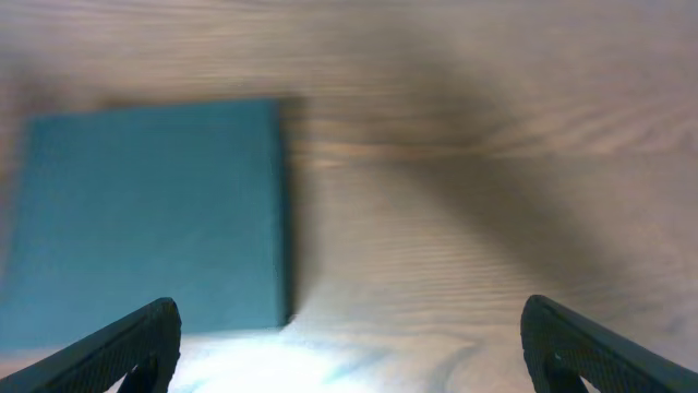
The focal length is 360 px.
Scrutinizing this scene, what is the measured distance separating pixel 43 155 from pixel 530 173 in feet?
1.444

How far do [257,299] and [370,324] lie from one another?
0.408 feet

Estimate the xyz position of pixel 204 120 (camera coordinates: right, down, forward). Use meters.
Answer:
(-0.114, -0.060, 0.285)

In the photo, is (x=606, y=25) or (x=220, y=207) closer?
(x=220, y=207)

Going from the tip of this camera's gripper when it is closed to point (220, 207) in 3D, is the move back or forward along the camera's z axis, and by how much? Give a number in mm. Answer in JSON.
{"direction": "forward", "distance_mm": 172}

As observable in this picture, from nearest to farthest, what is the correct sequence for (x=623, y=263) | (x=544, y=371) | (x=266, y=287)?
(x=544, y=371)
(x=266, y=287)
(x=623, y=263)

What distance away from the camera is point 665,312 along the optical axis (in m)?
0.332

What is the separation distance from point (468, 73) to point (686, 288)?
11.80 inches

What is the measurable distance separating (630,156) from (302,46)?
0.373 m

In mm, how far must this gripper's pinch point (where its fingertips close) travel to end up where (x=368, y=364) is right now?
258

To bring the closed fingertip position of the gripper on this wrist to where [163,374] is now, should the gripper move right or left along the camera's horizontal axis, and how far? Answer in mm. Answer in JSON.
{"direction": "left", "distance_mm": 46}

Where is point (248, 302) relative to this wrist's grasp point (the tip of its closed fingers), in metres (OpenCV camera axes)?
(-0.069, 0.042, 0.157)

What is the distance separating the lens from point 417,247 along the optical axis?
34.7 centimetres

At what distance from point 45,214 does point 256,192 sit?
161mm

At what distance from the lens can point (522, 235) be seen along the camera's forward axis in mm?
350

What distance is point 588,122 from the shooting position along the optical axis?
37.8 cm

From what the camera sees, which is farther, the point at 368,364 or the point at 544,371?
the point at 368,364

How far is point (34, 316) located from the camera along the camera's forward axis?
0.247 metres

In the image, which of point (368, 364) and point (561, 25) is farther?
point (561, 25)

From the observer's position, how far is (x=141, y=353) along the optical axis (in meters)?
0.080

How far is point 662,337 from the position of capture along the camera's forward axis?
0.327 m

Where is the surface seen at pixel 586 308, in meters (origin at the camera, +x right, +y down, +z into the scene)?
(0.229, 0.108, 0.333)

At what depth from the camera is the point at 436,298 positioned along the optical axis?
0.336 meters

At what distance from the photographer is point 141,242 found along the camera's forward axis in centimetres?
26.0

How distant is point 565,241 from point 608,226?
48 mm

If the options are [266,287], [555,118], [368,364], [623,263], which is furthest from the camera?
[555,118]

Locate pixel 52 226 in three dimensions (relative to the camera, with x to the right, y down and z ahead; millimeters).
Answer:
(-220, 24, 263)
